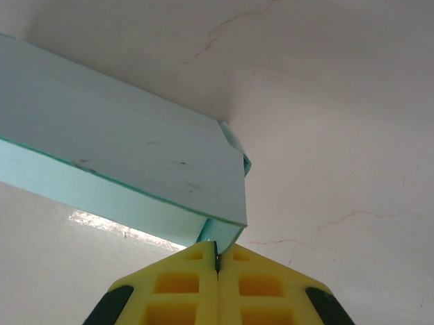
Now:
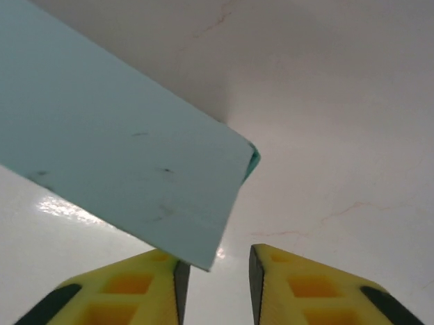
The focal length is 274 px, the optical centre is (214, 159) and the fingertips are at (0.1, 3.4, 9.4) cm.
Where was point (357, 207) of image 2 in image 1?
[354, 215]
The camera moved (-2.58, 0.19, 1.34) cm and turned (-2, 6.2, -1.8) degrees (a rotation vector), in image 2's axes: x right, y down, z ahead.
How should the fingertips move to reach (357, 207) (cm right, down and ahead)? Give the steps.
Same point in image 1: (354, 215)
Lens distortion: small
Without the rotation = (354, 215) rotated by (2, -6.2, 1.8) degrees = (316, 206)
Shift in x = 316 - 357 = -41 px
Pixels from centre = 316 - 214 = 102 px
Depth = (focal length * move right - pixels from centre * move ahead) / shift = (274 * (-2.58) - 102 * 1.34) / (-41) = (-706.92 - 136.68) / (-41) = -843.6 / (-41) = 20.6 cm
Right of the camera = (x - centre x) * depth / focal length = (357 - 214) * 20.6 / 274 = 10.8 cm
Down from the camera = (y - centre y) * depth / focal length = (207 - 159) * 20.6 / 274 = 3.6 cm
Offset = (right, down, depth) - fingertips = (10.8, 3.6, 20.6) - (0.1, 3.4, 9.4) = (10.7, 0.2, 11.2) cm
Between the fingers? no
